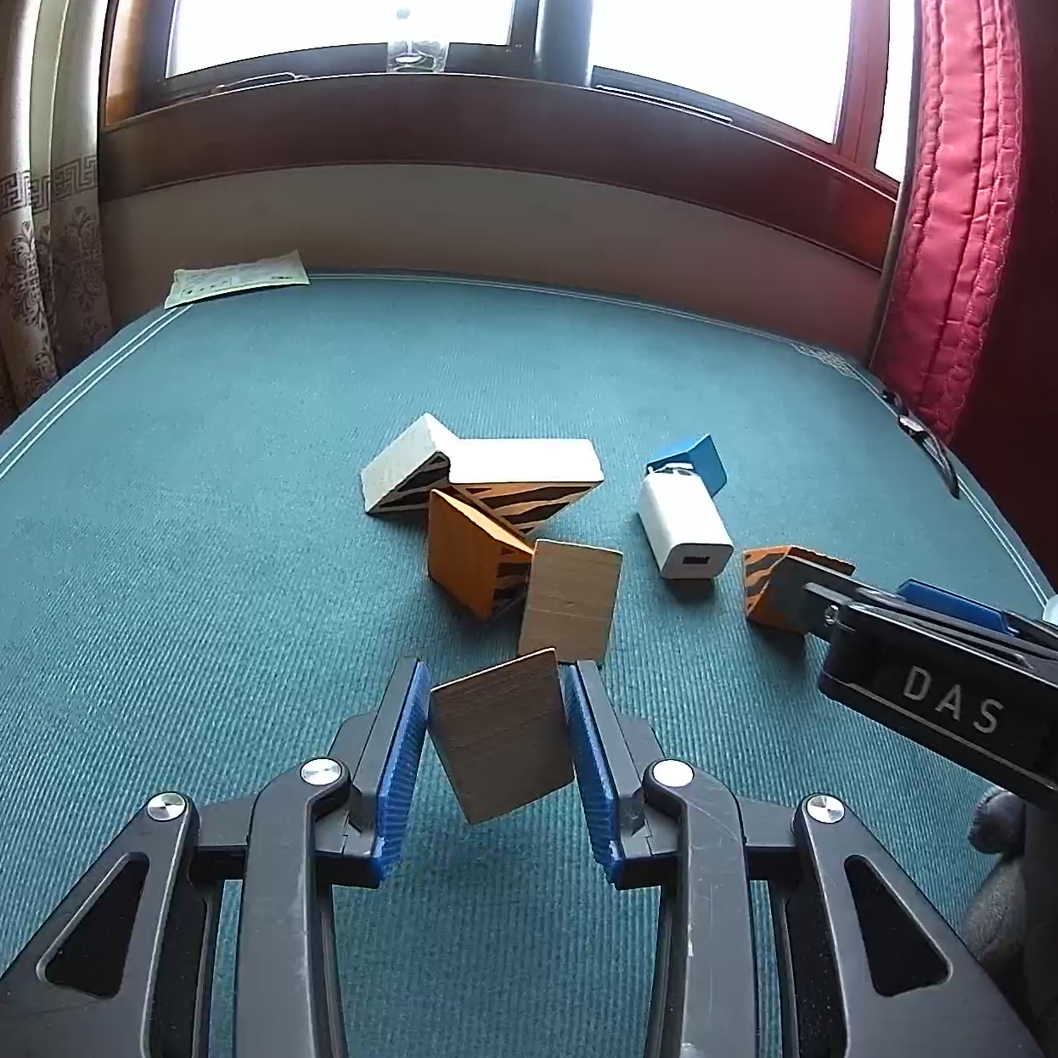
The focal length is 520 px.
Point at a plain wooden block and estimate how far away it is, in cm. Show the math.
Position in the image: (574, 579)
Opposite edges: (561, 660), (579, 545)
Size in the image = √((579 - 561)² + (660 - 545)²) = 116 px
Real size ≈ 3.8 cm
Distance = focal length · real size / size in the image = 520 · 3.8 / 116 = 17.0 cm
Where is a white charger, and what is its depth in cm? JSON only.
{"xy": [692, 545], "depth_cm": 19.1}
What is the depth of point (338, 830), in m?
0.068
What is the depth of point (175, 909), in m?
0.045
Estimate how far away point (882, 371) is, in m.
0.467
